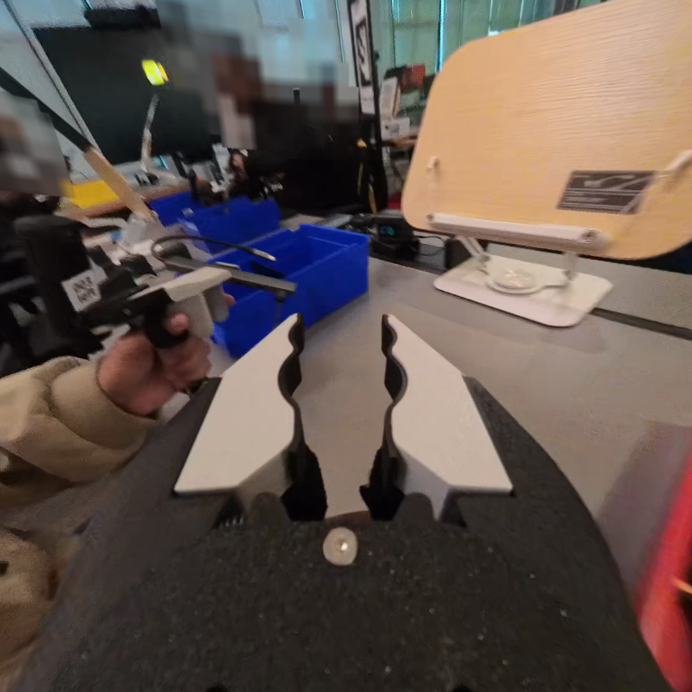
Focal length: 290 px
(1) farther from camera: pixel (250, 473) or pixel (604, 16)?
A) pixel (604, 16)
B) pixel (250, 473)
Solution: A
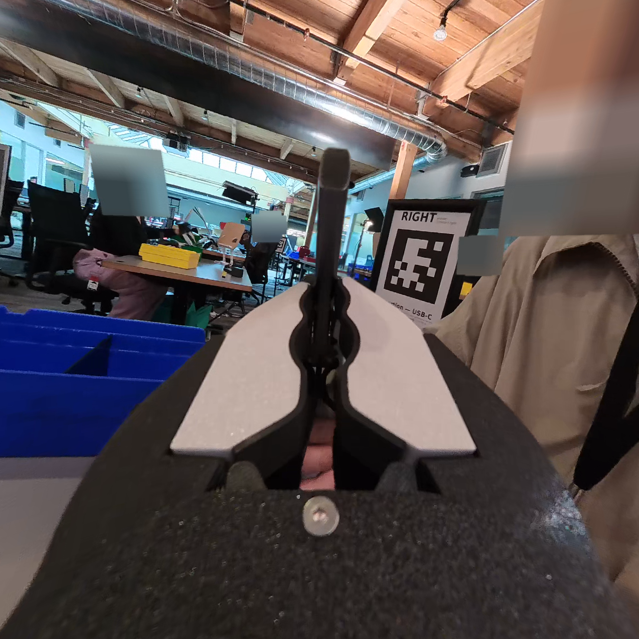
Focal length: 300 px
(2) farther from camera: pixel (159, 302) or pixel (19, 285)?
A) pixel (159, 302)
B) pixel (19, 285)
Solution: B
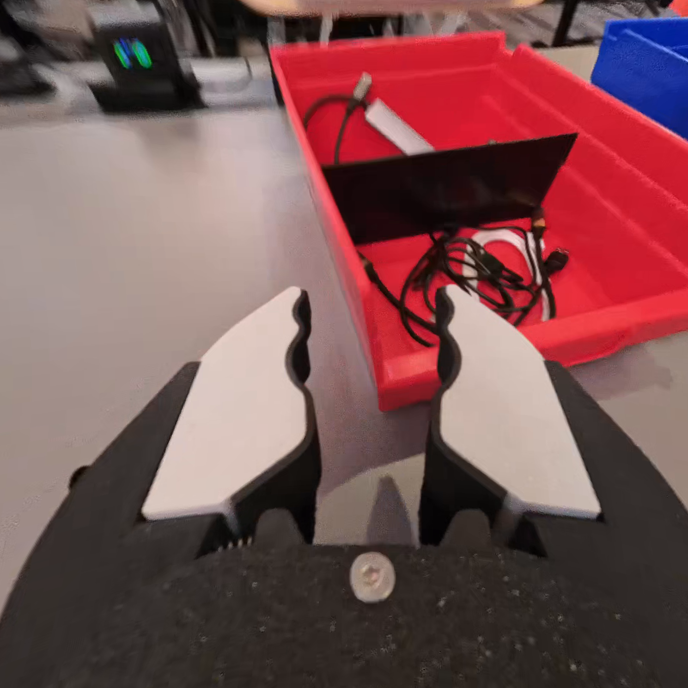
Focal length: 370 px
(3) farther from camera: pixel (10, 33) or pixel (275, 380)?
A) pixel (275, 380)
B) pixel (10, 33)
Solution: B
